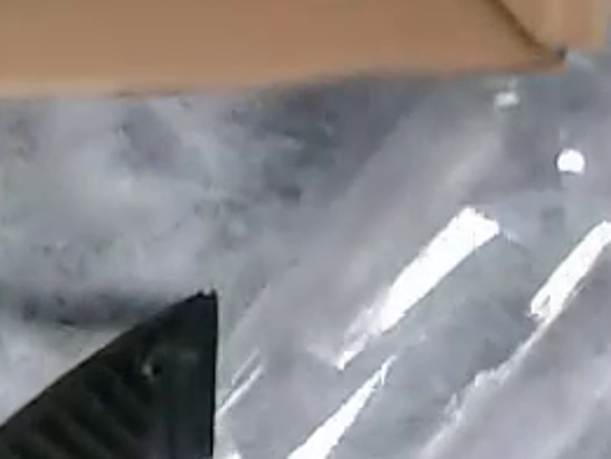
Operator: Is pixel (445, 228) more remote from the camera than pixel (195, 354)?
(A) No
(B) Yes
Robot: (B) Yes
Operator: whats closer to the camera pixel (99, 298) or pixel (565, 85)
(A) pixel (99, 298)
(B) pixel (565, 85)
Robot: (B) pixel (565, 85)
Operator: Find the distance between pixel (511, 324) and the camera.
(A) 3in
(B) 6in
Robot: (B) 6in
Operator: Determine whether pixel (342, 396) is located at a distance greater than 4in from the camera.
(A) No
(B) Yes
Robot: (B) Yes
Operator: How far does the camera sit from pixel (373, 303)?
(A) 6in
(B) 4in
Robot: (A) 6in
